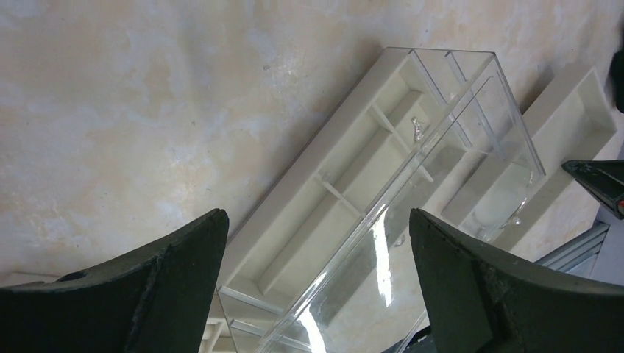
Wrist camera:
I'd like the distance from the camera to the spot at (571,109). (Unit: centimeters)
39.4

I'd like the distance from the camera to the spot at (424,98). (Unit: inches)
11.0

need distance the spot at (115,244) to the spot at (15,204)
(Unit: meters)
0.060

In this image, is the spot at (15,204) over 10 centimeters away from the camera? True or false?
True.

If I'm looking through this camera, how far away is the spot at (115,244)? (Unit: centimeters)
22.3

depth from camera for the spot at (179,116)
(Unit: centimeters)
21.2

